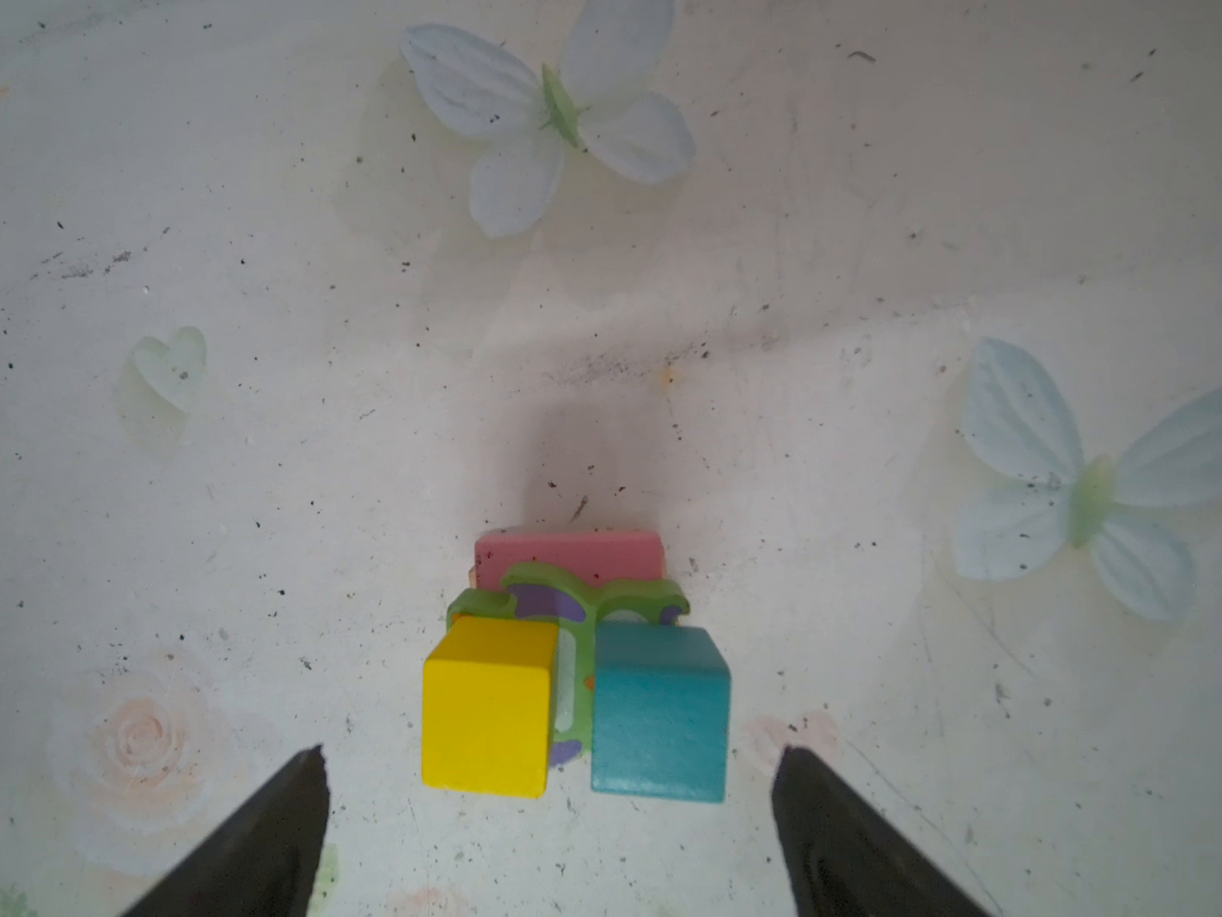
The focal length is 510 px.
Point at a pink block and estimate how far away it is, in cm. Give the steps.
Pixel: (571, 555)
Edges: (475, 561), (664, 558)
Size in the image = √((664 - 475)² + (561 - 558)²) = 189 px
Actual size ≈ 6.0 cm
Depth = focal length × actual size / size in the image = 510 × 6.0 / 189 = 16.2 cm
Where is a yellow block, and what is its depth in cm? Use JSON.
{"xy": [488, 707], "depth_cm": 11.9}
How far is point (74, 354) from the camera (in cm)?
22.3
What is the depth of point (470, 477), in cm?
21.0
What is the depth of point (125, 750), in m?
0.233
